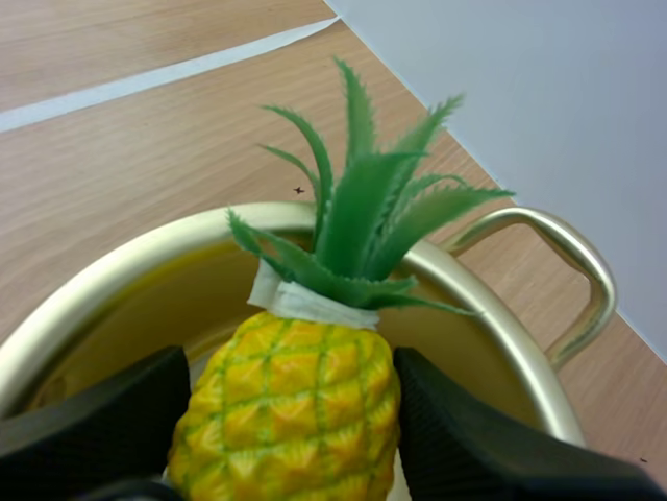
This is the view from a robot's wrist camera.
- Is distance camera to pixel 19,253 smaller than 40 centimetres?
- yes
- Is distance camera to pixel 623,95 smaller than 35 centimetres?
- yes
- Is distance camera to pixel 40,71 smaller than 14 centimetres?
- no
- Is distance camera to pixel 81,60 smaller than 10 centimetres?
- no
- Is distance camera to pixel 340,166 smaller than 40 centimetres?
- yes
